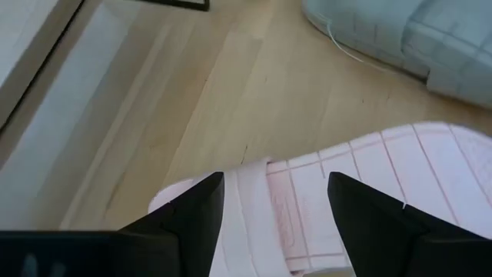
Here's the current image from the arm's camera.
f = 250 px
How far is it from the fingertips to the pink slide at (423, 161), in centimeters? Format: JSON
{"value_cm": 13.2}

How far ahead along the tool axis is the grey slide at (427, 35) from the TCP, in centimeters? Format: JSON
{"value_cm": 13.7}

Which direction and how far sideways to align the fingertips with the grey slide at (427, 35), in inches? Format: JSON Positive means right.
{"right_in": 5.7}

